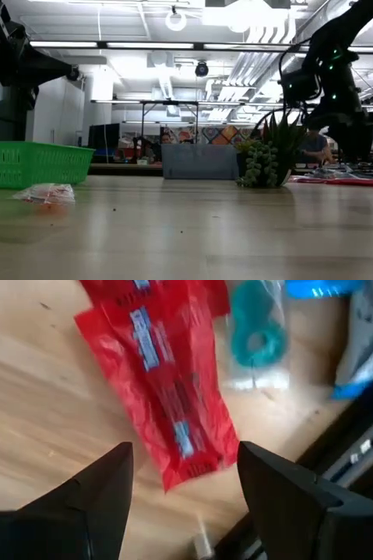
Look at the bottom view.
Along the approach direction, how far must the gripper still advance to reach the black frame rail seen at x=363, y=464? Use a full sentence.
Only counting the approach direction, the black frame rail seen at x=363, y=464 is forward of the fingertip plane by 4.3 cm.
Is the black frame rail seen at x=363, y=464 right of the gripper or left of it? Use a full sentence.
With respect to the fingers, the black frame rail seen at x=363, y=464 is located on the right.
